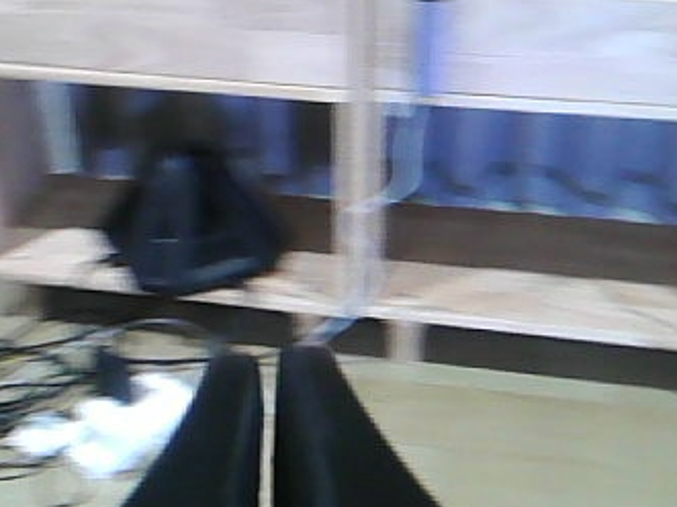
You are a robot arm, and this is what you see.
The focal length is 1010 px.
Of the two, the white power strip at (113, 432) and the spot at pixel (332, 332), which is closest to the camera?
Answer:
The white power strip at (113, 432).
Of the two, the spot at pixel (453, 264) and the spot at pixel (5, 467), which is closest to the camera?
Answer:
The spot at pixel (5, 467).
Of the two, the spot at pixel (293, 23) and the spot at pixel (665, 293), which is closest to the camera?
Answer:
The spot at pixel (293, 23).
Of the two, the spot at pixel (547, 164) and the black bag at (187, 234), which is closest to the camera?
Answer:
The black bag at (187, 234).
